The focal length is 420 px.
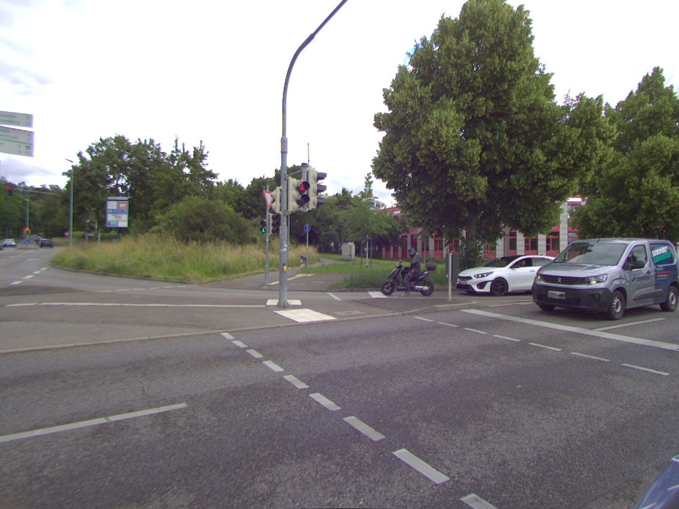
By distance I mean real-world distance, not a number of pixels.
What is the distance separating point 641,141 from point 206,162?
32.3 m

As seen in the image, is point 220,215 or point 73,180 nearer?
point 220,215

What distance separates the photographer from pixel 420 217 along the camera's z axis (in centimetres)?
1877

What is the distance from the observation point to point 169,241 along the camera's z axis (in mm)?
25356

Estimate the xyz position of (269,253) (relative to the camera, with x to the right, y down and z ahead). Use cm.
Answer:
(-467, -7, 2809)

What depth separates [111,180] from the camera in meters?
40.6

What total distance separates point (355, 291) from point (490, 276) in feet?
15.9

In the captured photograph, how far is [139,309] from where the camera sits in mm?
9488

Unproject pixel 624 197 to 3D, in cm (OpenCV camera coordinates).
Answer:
(1729, -335, 2520)

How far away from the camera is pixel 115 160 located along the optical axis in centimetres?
3924

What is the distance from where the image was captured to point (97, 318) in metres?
8.40

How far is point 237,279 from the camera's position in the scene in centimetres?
1965

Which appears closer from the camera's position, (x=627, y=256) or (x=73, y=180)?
(x=627, y=256)

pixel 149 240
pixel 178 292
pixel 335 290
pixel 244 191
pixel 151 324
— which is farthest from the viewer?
pixel 244 191

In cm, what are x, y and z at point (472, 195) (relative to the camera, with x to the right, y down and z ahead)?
(532, -226, 1673)

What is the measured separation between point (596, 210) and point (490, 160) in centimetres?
1243

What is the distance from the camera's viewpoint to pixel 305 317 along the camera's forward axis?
8.65m

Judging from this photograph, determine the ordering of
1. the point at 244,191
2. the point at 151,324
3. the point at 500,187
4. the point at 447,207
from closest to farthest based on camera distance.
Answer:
the point at 151,324 < the point at 500,187 < the point at 447,207 < the point at 244,191

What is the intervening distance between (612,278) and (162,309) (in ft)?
32.3

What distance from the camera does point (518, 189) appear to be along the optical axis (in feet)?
56.8

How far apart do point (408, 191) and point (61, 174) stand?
34412 mm

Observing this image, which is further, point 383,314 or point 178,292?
point 178,292

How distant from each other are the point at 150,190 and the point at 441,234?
97.8 feet
